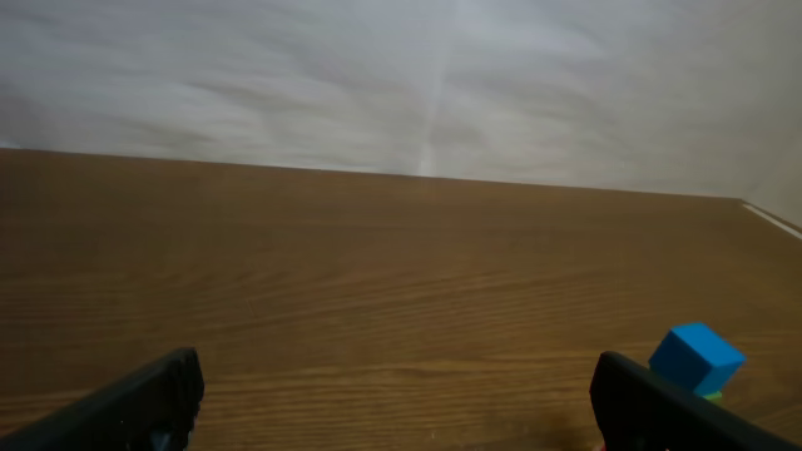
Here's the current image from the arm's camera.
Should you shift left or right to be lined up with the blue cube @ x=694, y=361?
right
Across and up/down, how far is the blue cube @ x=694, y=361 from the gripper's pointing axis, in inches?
7.8 inches to the right and 5.2 inches down
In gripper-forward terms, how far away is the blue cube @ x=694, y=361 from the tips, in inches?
around 5.8 inches
